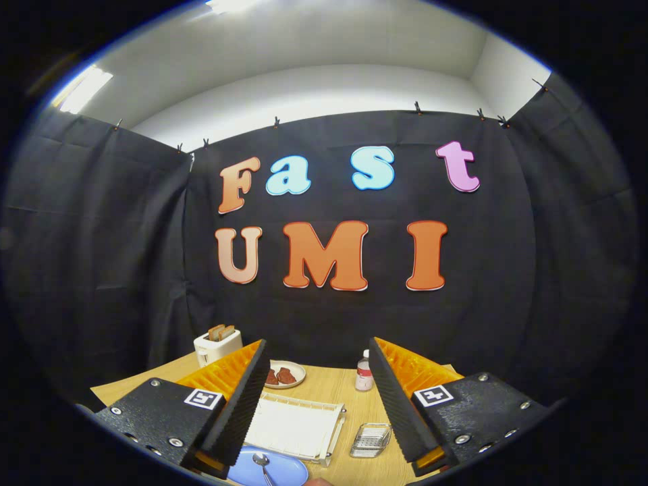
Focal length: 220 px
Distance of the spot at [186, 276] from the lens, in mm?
1037 millimeters or so.
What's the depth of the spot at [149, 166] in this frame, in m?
The spot at [149, 166] sits about 0.897 meters away.
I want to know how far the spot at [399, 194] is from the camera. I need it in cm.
81.2 centimeters or so.
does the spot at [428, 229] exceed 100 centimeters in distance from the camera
no
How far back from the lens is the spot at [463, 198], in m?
Close to 0.741 meters.
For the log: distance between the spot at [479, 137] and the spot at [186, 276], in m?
roughly 1.731 meters
